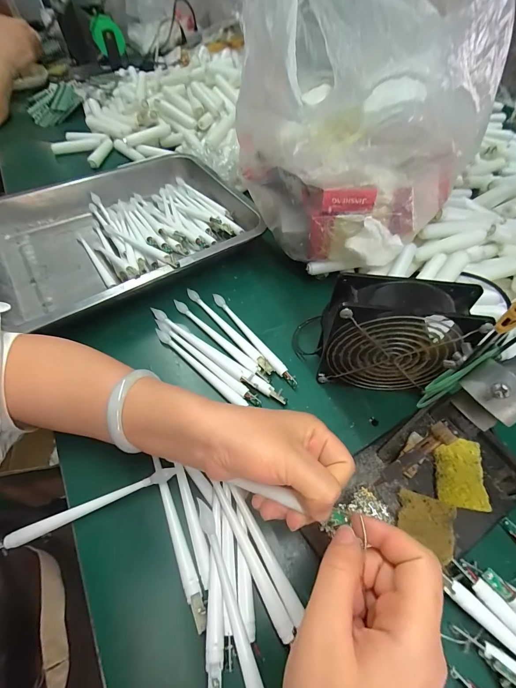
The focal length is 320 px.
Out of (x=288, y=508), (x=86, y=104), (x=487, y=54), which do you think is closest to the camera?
(x=288, y=508)

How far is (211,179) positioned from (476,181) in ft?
1.355

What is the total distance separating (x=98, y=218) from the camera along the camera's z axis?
0.462m

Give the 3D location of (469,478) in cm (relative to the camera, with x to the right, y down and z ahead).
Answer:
(17.7, 11.2, 26.5)

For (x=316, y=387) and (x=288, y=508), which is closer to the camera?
(x=288, y=508)

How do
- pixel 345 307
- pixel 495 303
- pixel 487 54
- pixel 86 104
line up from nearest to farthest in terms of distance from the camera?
pixel 345 307 → pixel 487 54 → pixel 495 303 → pixel 86 104

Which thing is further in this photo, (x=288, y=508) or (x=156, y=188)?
(x=156, y=188)

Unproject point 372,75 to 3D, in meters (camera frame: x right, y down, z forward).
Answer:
(0.081, -0.189, 0.223)

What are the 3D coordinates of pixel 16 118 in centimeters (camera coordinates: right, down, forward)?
(-47.7, -44.5, 62.6)

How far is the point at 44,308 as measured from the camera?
0.380 m

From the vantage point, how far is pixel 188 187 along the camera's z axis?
51.3 cm

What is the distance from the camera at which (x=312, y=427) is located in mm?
225

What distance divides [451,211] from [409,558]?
0.383 metres

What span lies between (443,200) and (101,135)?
1.912 feet

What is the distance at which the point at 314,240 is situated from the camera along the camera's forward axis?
1.161ft

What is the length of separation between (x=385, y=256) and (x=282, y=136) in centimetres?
16.8

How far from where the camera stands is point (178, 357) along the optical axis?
1.160ft

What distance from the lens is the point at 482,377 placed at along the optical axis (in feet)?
0.533

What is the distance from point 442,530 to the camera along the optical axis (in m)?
0.241

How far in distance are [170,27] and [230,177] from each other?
1.616 ft

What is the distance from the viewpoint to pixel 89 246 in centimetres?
43.7

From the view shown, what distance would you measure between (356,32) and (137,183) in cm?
38.1

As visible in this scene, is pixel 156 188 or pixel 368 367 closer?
pixel 368 367
